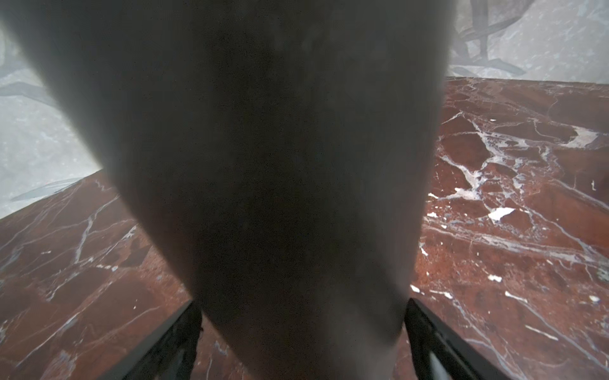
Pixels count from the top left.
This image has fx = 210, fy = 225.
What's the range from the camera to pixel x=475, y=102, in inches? 15.1 in
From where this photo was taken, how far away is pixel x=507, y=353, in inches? 5.2 in
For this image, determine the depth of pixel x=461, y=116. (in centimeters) 35.6 cm
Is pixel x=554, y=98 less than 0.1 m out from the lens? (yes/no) no
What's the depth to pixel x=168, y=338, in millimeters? 73 mm
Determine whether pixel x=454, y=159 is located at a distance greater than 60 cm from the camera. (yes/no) no
